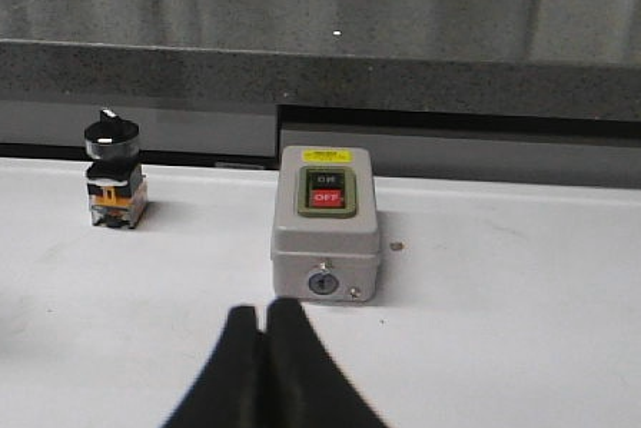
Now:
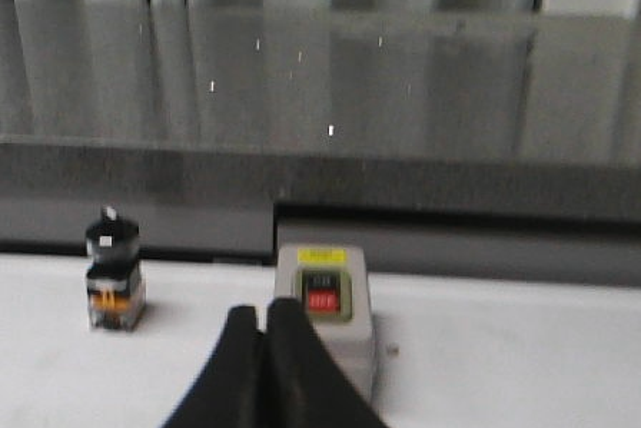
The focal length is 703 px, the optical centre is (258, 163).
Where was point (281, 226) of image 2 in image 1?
[284, 127]
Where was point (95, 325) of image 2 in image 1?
[97, 223]
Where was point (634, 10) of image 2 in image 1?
out of view
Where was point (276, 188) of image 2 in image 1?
[280, 89]
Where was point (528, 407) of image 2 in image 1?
[531, 301]
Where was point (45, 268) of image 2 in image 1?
[45, 171]
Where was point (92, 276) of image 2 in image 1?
[92, 176]
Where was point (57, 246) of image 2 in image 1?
[57, 147]
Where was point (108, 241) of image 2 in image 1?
[107, 141]
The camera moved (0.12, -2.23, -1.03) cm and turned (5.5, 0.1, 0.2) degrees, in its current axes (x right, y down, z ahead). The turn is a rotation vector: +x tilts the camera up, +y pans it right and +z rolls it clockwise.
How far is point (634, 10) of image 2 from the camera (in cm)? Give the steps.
In image 1: out of view, so can't triangulate
Depth by eye ~ 102.9 cm
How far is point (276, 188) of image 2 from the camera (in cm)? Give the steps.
In image 1: (280, 89)
Lens distortion: small
With the camera's turn undone = (280, 89) rotated by (-5.5, -0.1, -0.2) degrees = (279, 157)
Shift in y = 157 - 188 = -31 px
Pixels from centre = 157 - 163 = -6 px
Depth = (focal length * move down - pixels from centre * move ahead) / shift = (703 * (-2.23) - (-6) * (-1.03)) / (-31) = (-1567.69 - 6.18) / (-31) = -1573.87 / (-31) = 50.8 cm
